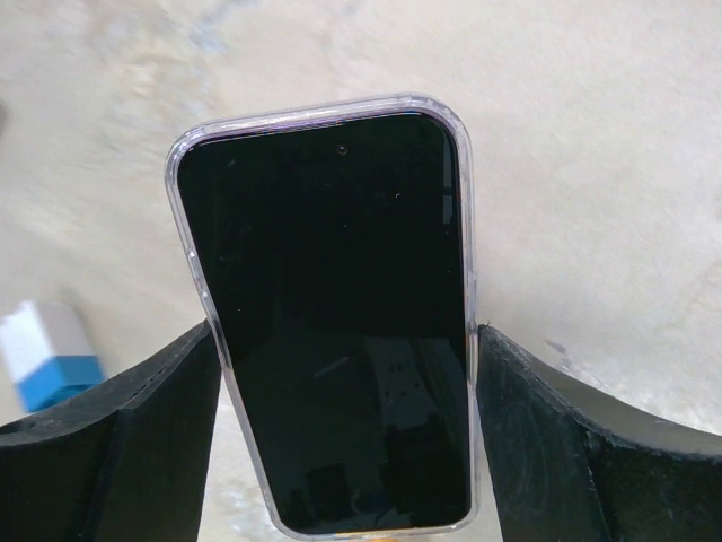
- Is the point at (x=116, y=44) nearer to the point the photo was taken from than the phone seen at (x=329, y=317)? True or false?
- False
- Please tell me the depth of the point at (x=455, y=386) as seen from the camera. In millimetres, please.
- About 139 millimetres
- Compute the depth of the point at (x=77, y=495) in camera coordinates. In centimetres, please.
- About 6.5 centimetres
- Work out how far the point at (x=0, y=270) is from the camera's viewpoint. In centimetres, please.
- About 33.7 centimetres
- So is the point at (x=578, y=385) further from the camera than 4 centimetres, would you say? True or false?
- True
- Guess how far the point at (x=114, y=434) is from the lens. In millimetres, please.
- About 76 millimetres
